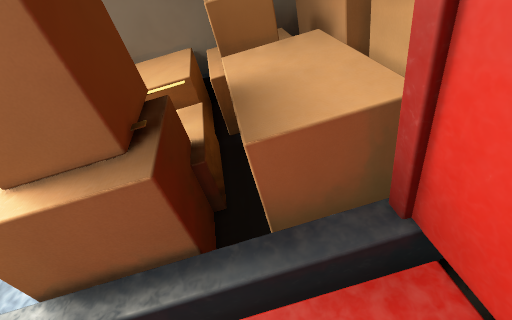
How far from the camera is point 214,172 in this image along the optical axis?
1.258 m

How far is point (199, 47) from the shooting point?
6.950ft

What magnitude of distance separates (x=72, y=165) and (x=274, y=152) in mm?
611

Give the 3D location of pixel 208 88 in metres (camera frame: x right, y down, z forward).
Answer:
(-0.396, -0.597, 2.227)

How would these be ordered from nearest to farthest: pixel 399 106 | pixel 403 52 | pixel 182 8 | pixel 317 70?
pixel 399 106, pixel 317 70, pixel 403 52, pixel 182 8

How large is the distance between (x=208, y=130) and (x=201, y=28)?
1026 mm

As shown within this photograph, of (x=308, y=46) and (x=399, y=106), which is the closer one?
(x=399, y=106)

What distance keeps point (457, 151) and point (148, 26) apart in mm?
2099

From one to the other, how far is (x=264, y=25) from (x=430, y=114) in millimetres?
1129

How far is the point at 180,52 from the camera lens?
2.006 metres

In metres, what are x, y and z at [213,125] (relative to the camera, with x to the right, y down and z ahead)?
(-0.312, -0.253, 1.959)

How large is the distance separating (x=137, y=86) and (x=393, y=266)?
115.4 centimetres

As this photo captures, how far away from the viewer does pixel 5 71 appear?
62.9 cm

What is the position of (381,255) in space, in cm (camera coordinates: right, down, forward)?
(38.8, 29.5, 82.5)

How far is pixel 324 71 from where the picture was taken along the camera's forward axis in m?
0.999

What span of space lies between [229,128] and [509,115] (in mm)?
1501

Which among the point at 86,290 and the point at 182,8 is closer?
the point at 86,290

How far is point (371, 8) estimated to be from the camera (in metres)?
1.257

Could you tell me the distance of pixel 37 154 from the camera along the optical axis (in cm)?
76.6

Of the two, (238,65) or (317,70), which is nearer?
(317,70)

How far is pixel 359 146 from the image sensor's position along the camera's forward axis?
83.6cm

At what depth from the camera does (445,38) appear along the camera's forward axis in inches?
19.24

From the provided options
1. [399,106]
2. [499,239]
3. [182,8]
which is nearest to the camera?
[499,239]
